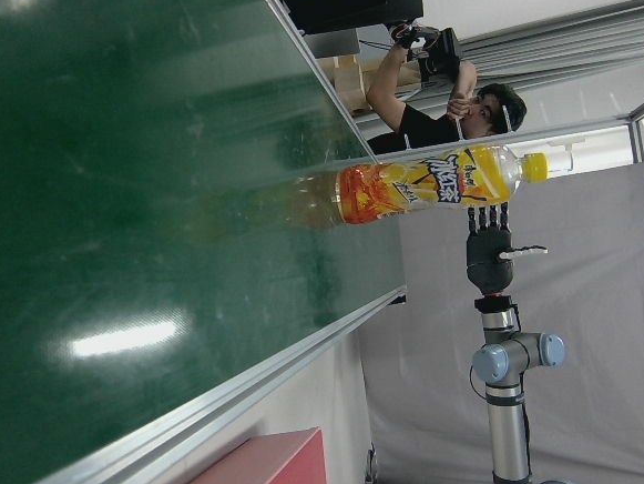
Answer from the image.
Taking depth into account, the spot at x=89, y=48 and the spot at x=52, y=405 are 4.2 inches apart.
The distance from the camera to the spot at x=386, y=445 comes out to 64.6 inches.
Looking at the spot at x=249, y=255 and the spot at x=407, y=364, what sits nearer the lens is the spot at x=249, y=255.
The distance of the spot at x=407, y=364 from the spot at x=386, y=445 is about 10.7 inches.
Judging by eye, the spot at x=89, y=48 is 6.3 inches from the camera.
